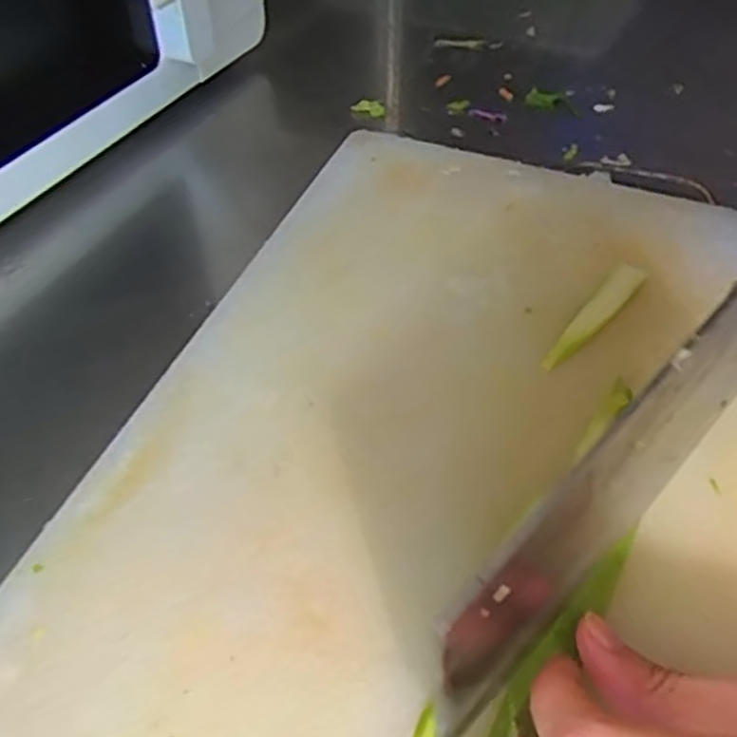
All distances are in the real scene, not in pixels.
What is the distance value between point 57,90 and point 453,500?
0.315 metres

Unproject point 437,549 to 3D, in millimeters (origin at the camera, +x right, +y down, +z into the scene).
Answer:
(25, 65, 255)

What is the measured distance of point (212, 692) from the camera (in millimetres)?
227

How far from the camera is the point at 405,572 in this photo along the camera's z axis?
25.0 cm

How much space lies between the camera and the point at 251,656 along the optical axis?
23.4 cm

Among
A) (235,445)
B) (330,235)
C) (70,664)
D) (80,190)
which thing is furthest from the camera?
(80,190)

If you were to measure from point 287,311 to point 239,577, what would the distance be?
0.131 metres

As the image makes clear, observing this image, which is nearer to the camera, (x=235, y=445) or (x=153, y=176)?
(x=235, y=445)

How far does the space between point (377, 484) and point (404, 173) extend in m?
0.210

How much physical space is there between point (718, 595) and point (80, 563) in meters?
0.227

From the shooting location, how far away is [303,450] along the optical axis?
0.285 m

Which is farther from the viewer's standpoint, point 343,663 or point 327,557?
point 327,557

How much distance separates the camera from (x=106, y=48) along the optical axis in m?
0.424

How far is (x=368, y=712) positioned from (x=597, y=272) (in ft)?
0.761

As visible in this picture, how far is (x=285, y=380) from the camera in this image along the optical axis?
12.14 inches

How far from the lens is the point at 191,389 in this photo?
30.2 centimetres

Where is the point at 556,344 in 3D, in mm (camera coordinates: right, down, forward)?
(85, -11, 321)

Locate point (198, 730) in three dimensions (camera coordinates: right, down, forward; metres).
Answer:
(-0.053, 0.112, 0.219)

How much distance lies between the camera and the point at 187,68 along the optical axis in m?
0.451

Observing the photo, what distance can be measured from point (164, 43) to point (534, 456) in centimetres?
32.9

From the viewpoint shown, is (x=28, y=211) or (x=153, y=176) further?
(x=153, y=176)

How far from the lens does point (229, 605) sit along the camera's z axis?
0.807 ft

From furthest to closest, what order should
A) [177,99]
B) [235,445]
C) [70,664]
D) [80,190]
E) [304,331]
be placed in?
[177,99]
[80,190]
[304,331]
[235,445]
[70,664]
